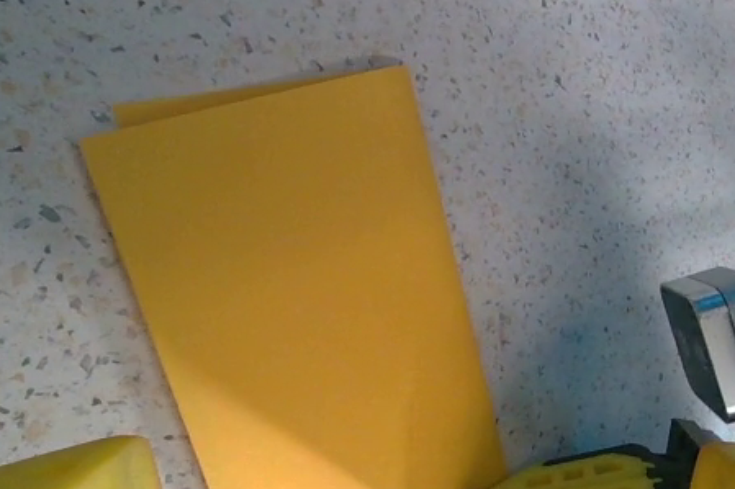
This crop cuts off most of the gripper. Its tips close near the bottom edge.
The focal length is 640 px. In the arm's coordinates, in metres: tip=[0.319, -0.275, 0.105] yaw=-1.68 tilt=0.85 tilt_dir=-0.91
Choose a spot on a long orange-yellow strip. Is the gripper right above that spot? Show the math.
Long orange-yellow strip: pixel (292, 340)
Where the gripper would land: (197, 393)
Gap right in the picture: about 0.027 m
Gap up in the picture: about 0.012 m
Picture right, in the arm's axes = (cos(yaw), sin(yaw)) = (cos(-1.68), sin(-1.68)) = (-0.109, -0.994)
Picture up, in the arm's axes = (-sin(yaw), cos(yaw)) = (0.994, -0.109)
Move = gap right * picture right + gap up * picture up = 0.027 * (-0.109, -0.994) + 0.012 * (0.994, -0.109) = (0.009, -0.028) m
Target = tip + move = (0.319, -0.275) + (0.009, -0.028) = (0.328, -0.303) m
Length of the move = sqrt(0.009^2 + (-0.028)^2) = 0.029 m
Lined up (within 0.02 m)? 0.029 >= 0.02, so no
